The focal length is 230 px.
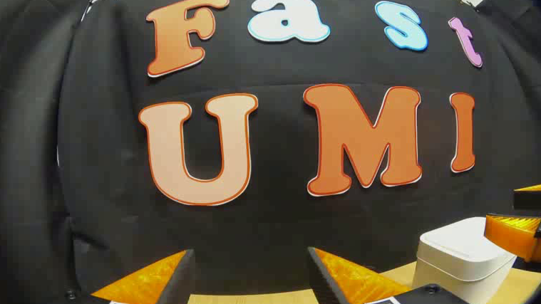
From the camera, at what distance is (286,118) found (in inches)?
19.45

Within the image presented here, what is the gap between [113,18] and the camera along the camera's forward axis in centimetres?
49.4

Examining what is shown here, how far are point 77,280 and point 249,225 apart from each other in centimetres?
51.7

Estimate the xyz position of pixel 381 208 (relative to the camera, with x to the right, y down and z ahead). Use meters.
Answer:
(0.287, 0.160, 0.519)

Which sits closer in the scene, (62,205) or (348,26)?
(62,205)

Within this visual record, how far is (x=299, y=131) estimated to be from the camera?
496 mm

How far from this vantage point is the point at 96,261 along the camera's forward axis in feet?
1.289

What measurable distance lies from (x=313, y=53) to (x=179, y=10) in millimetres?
410

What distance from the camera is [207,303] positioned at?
1.482 feet

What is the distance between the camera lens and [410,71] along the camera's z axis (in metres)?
0.539

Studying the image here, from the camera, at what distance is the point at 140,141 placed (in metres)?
0.488

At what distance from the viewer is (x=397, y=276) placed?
505 millimetres

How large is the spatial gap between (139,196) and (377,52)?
754 mm

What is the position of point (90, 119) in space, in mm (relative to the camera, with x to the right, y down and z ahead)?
(-457, -96, 447)

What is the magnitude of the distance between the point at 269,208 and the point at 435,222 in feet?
1.773

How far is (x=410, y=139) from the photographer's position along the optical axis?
0.522 meters

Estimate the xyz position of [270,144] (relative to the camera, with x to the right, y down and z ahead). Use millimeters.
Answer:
(0, -17, 490)

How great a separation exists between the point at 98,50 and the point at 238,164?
1.876 feet
